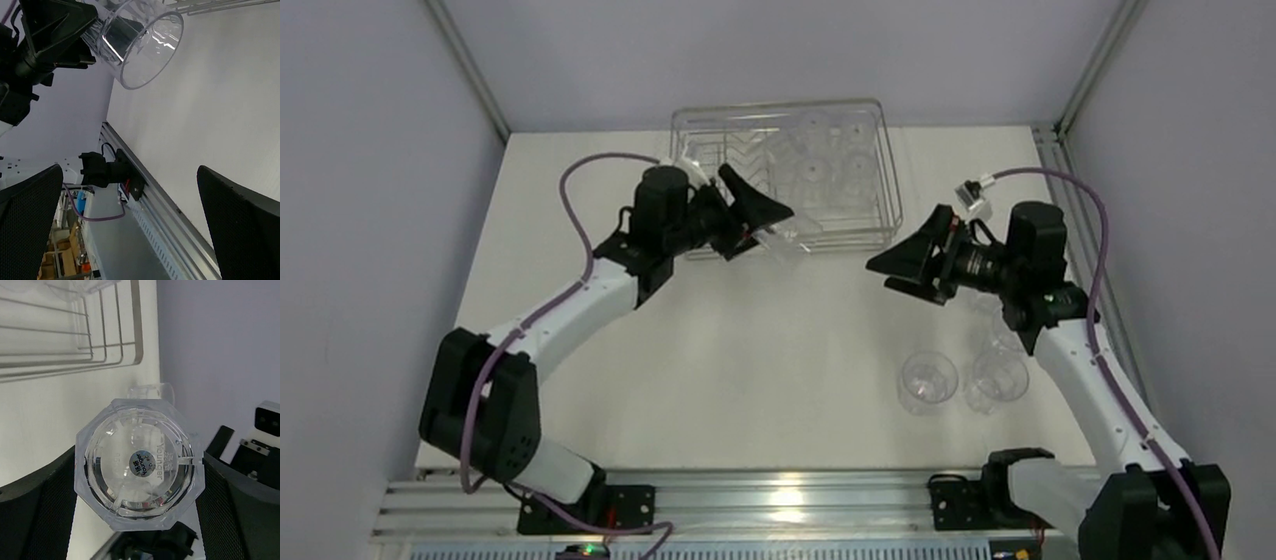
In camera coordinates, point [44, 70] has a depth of 314 millimeters.
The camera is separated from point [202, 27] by 427 millimeters.
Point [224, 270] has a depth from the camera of 105 millimeters.
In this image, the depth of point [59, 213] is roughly 1512 millimeters.
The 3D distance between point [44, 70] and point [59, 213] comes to 1397 millimeters.
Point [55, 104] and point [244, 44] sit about 665 millimeters from each other.
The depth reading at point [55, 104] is 821 millimeters.
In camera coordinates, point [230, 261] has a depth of 98 millimeters.
